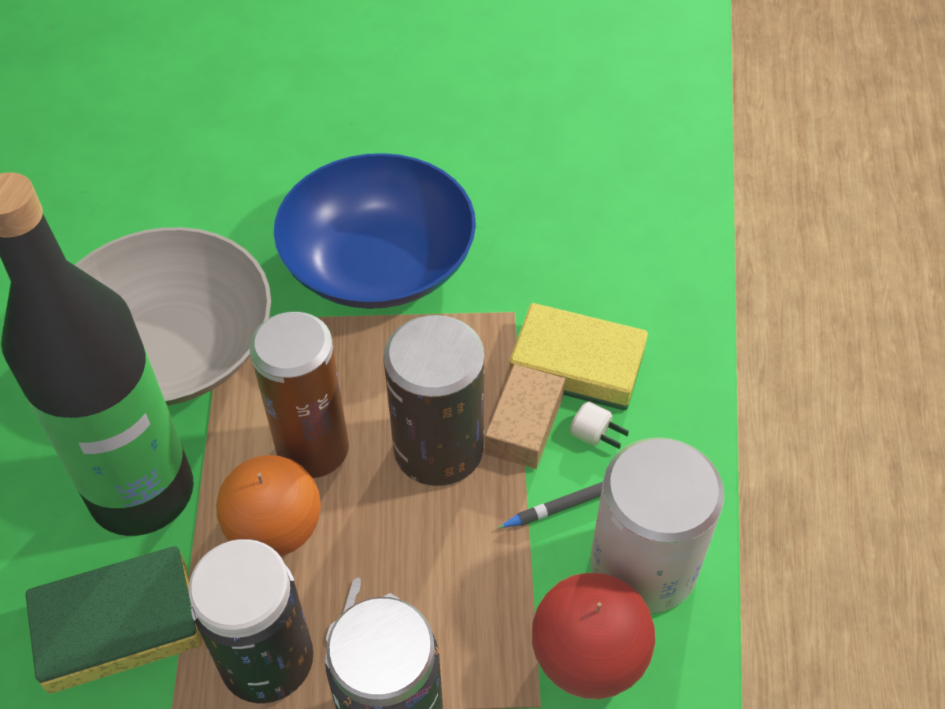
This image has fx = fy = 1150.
Question: which of the pen at (554, 506) and the surface at (652, 124) does the camera see from farther away
Tell me briefly.
Answer: I'd go with the surface at (652, 124).

Question: Please estimate how far the bowl at (187, 302) lies from the pen at (554, 506). Measure in centimetres. Tell me briefly.
Answer: Straight line: 34.4 centimeters.

Question: Looking at this photo, is the surface at (147, 373) or the bowl at (187, 302) farther from where the picture was taken? Tell me briefly.
Answer: I think the bowl at (187, 302).

Question: At what distance from the camera does the charger at (594, 425) appear? Measure in centimetres. Tell me briefly.
Answer: That's 83.6 centimeters.

Question: What's the distance from my viewpoint to the surface at (548, 519)? Measure in centimetres. Tell me briefly.
Answer: Maybe 81.4 centimeters.

Question: Tell me if the surface at (166, 624) is farther away than the surface at (548, 24).
Answer: Nope.

Question: Distance between the charger at (594, 425) and the surface at (548, 519) please
Measure in centimetres. Tell me briefly.
Answer: approx 7.7 centimeters

